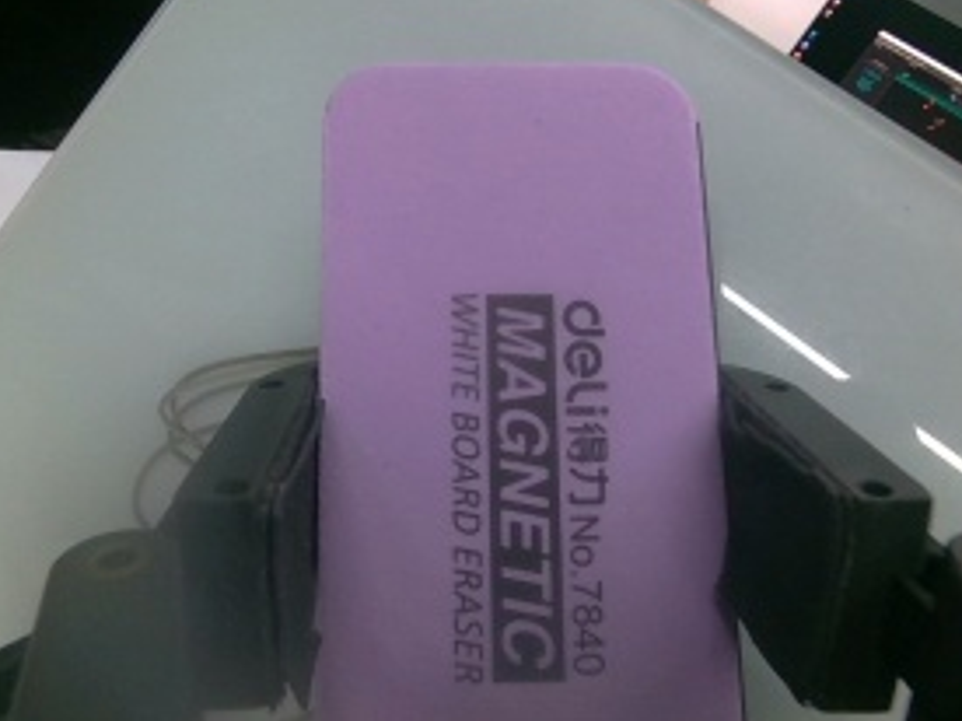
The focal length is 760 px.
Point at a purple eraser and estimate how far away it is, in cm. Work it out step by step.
Position in the image: (526, 673)
Opposite edges: (323, 430), (715, 430)
Size in the image = 715 - 323 = 392 px
Physical size: about 4.6 cm
Distance from the camera = focal length * physical size / size in the image = 760 * 4.6 / 392 = 8.9 cm
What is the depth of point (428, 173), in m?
0.093
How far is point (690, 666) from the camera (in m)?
0.086
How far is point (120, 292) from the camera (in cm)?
17.5
